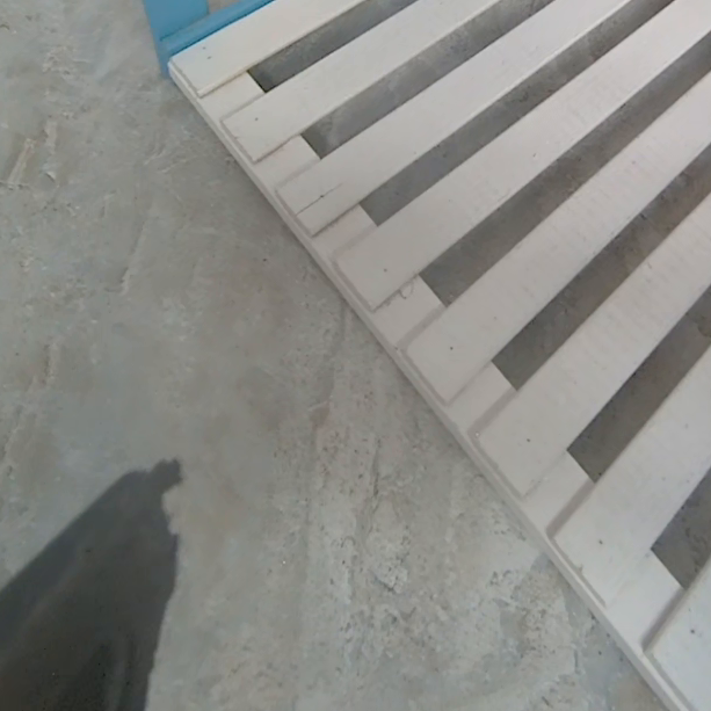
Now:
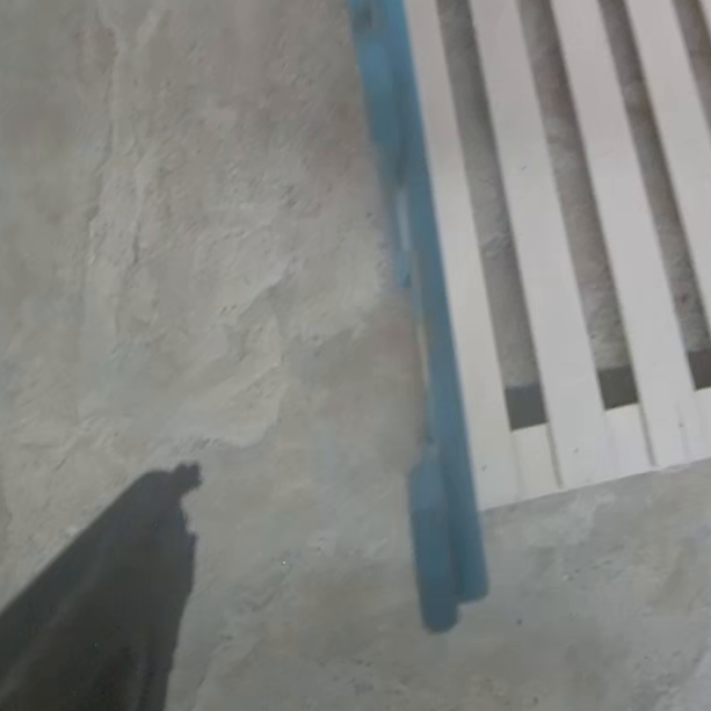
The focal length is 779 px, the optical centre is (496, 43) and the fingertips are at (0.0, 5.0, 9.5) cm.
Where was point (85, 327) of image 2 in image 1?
[308, 586]
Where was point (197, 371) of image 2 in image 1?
[462, 671]
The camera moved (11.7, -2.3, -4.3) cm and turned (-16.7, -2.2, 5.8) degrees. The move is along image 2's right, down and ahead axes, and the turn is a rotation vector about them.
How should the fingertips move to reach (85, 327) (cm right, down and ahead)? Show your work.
Same point in image 1: (308, 586)
Lens distortion: small
Corrected for the turn = (308, 586) rotated by (16.7, 2.2, -5.8) degrees = (400, 308)
Shift in x = 400 − 85 = 315 px
Pixels from centre = 400 − 496 = -96 px
Depth = (focal length × move right − pixels from centre × move ahead) ÷ shift = (779 × 11.7 − (-96) × (-4.3)) ÷ 315 = (9114.3 − 412.8) ÷ 315 = 8701.5 ÷ 315 = 27.6 cm
Right of the camera ≈ -14.5 cm
Down from the camera ≈ 9.4 cm
From the fingertips = (right, down, depth) − fingertips = (-14.5, 9.4, 27.6) − (0.0, 5.0, 9.5) = (-14.5, 4.4, 18.1) cm
Would the fingertips close on that exact spot? no
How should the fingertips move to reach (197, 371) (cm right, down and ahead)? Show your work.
Same point in image 1: (462, 671)
Lens distortion: small
Corrected for the turn = (462, 671) rotated by (16.7, 2.2, -5.8) degrees = (538, 360)
Shift in x = 538 − 197 = 341 px
Pixels from centre = 538 − 496 = 42 px
Depth = (focal length × move right − pixels from centre × move ahead) ÷ shift = (779 × 11.7 − 42 × (-4.3)) ÷ 341 = (9114.3 − (-180.6)) ÷ 341 = 9294.9 ÷ 341 = 27.3 cm
Right of the camera ≈ -10.4 cm
Down from the camera ≈ 10.7 cm
From the fingertips = (right, down, depth) − fingertips = (-10.4, 10.7, 27.3) − (0.0, 5.0, 9.5) = (-10.4, 5.7, 17.8) cm
Would the fingertips close on that exact spot? no
